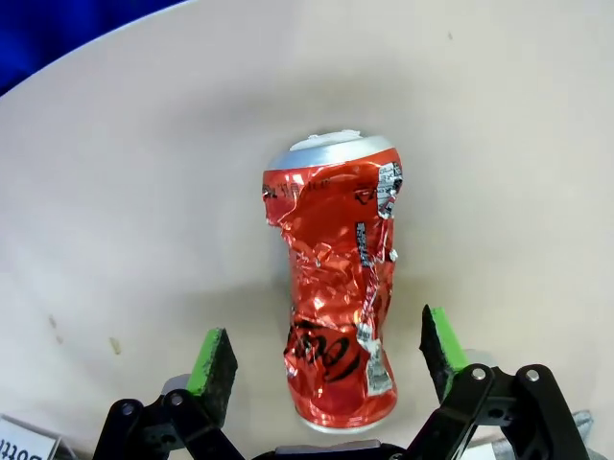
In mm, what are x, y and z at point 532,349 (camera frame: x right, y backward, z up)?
(139, -176, -71)

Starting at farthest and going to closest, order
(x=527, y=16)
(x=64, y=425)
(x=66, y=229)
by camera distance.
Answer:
(x=64, y=425) → (x=66, y=229) → (x=527, y=16)

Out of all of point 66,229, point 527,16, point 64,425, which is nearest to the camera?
point 527,16

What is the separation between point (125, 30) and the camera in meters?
0.157

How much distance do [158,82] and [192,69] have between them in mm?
20

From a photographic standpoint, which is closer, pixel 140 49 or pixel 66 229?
pixel 140 49

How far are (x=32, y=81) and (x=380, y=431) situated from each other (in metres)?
0.328

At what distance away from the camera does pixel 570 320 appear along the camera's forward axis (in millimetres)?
171

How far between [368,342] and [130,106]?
0.556ft

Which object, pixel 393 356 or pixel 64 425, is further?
pixel 64 425

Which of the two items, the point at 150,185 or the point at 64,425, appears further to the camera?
the point at 64,425

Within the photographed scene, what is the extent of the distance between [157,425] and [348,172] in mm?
102

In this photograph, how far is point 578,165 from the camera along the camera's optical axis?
152 millimetres

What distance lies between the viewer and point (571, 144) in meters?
0.150

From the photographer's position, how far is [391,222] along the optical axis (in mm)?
129

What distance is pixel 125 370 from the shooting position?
200 millimetres

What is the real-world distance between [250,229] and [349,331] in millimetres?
71

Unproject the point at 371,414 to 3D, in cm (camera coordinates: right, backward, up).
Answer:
(2.7, -13.4, -7.7)

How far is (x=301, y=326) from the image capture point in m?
0.147

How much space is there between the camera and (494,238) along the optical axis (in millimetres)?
165

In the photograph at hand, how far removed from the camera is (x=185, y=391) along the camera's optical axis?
95 mm

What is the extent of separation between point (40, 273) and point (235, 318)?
0.148 metres

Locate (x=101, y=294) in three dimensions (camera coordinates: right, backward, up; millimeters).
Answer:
(-129, -189, -37)
